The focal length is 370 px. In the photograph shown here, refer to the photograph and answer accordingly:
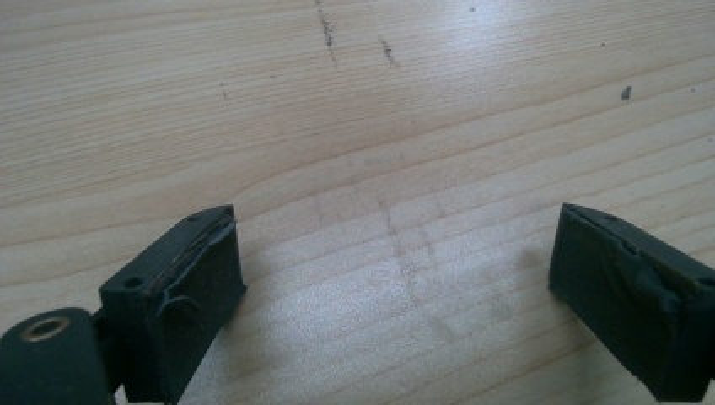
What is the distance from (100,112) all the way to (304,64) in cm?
7.5

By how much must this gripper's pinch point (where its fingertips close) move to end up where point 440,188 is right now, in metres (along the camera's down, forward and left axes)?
(-0.012, 0.001, -0.016)

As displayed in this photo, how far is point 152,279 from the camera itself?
6.1 centimetres

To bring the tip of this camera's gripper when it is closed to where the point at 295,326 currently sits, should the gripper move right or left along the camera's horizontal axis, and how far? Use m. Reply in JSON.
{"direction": "left", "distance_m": 0.026}

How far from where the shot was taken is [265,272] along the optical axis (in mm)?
103

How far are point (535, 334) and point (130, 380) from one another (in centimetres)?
9.1

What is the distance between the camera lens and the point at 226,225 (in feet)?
0.269

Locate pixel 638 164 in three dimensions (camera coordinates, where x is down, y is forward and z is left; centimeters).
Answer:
(-1.3, 11.9, -9.2)

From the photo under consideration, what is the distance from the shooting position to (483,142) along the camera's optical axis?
0.123 metres

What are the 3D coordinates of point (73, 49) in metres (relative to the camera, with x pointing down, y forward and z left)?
(-0.061, 0.144, 0.113)

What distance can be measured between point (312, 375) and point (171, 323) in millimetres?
41

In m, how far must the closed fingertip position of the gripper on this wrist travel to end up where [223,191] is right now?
0.053

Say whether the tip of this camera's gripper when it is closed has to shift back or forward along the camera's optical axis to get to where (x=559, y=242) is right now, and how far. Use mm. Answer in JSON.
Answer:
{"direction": "back", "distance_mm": 27}

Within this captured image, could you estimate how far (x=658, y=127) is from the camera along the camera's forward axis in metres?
0.126

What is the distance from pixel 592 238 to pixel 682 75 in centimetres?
11.0

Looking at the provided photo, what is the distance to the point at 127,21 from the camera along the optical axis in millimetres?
152

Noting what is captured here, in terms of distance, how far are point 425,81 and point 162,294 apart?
0.112m

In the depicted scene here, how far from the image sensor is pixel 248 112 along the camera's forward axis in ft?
0.423

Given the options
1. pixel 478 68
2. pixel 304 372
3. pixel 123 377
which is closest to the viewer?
pixel 123 377

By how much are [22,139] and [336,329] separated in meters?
0.125

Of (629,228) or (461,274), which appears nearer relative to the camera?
(629,228)

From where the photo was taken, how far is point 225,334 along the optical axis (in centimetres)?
9.5

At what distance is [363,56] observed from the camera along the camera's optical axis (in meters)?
0.142

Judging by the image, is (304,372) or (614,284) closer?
(614,284)

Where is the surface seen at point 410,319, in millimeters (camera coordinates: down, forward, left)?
(31, 97, -14)

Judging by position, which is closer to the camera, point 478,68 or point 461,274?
point 461,274

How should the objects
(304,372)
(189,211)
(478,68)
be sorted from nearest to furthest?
(304,372)
(189,211)
(478,68)
